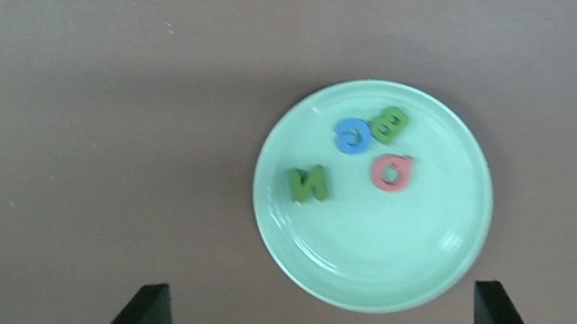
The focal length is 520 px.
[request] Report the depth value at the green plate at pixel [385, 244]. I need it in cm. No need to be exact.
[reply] Maybe 46 centimetres.
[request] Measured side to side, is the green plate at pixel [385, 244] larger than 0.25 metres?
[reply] No.
